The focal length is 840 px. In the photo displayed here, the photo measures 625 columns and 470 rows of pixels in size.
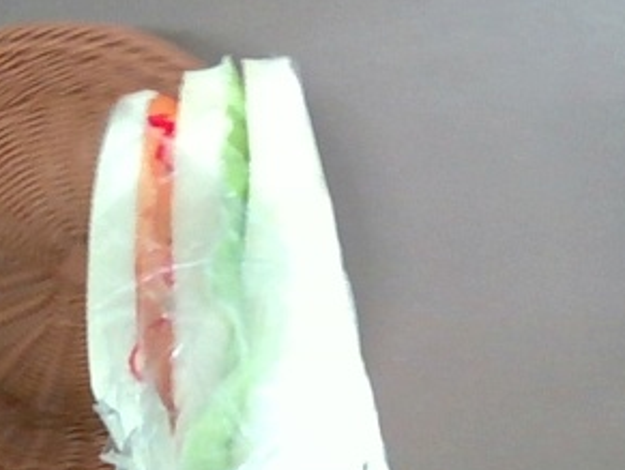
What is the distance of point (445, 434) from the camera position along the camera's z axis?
552 millimetres

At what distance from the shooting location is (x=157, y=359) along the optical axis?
149 mm

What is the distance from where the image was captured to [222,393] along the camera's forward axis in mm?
143

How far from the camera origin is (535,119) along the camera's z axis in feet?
1.693

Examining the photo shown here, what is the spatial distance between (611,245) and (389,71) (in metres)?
0.176

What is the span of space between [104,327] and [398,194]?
0.384 metres

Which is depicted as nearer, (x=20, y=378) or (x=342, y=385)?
(x=342, y=385)

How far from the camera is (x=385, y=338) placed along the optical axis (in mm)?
542

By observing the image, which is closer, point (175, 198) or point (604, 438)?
point (175, 198)

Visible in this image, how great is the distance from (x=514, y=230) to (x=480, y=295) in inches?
1.82

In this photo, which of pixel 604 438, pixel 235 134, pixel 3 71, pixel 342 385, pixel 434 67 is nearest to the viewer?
pixel 342 385

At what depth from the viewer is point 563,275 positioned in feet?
1.743

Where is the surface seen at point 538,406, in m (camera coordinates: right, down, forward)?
(0.147, 0.113, 0.546)

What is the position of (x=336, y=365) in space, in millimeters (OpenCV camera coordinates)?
(4, 25, 155)

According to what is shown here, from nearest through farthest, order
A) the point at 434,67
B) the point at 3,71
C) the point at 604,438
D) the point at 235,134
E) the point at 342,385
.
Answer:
the point at 342,385, the point at 235,134, the point at 3,71, the point at 434,67, the point at 604,438

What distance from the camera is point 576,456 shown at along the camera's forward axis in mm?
551

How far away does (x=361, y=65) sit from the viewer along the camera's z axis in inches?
20.25

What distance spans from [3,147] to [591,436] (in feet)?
1.386

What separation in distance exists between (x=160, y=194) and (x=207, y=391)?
48mm

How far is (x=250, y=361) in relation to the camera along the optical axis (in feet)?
0.480

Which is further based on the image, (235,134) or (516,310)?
(516,310)

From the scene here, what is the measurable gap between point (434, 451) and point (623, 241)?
18.2cm

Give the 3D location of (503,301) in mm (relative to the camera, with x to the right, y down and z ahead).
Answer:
(122, 43, 536)
